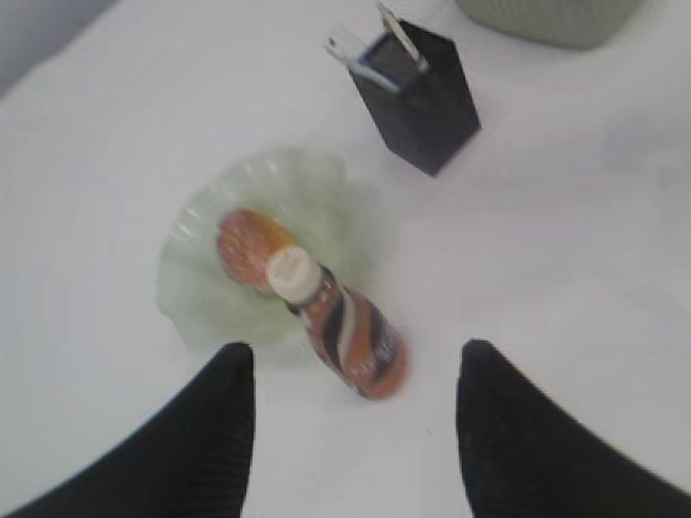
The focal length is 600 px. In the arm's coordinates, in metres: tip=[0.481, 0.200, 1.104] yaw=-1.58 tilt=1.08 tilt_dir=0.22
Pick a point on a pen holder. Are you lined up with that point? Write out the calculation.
Pen holder: at (423, 99)
Going straight down, the gripper lands: below the image
Gap right in the image ≈ -0.030 m
Gap up in the image ≈ 0.361 m
Image right, in the arm's axes = (cos(yaw), sin(yaw)) = (cos(-1.58), sin(-1.58)) = (-0.009, -1.000)
Image up, in the arm's axes = (-sin(yaw), cos(yaw)) = (1.000, -0.009)
Move = gap right × image right + gap up × image up = -0.030 × (-0.009, -1.000) + 0.361 × (1.000, -0.009) = (0.361, 0.027) m
Target = tip + move = (0.481, 0.200) + (0.361, 0.027) = (0.842, 0.227) m
Length of the move = √(0.361² + 0.027²) = 0.362 m
Lined up (within 0.02 m)? 0.362 ≥ 0.02, so no
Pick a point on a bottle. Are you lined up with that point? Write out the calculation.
Bottle: at (343, 338)
Going straight down, the gripper lands: below the image
Gap right in the image ≈ -0.102 m
Gap up in the image ≈ 0.144 m
Image right, in the arm's axes = (cos(yaw), sin(yaw)) = (cos(-1.58), sin(-1.58)) = (-0.009, -1.000)
Image up, in the arm's axes = (-sin(yaw), cos(yaw)) = (1.000, -0.009)
Move = gap right × image right + gap up × image up = -0.102 × (-0.009, -1.000) + 0.144 × (1.000, -0.009) = (0.145, 0.101) m
Target = tip + move = (0.481, 0.200) + (0.145, 0.101) = (0.626, 0.301) m
Length of the move = √(0.145² + 0.101²) = 0.177 m
Lined up (within 0.02 m)? 0.177 ≥ 0.02, so no
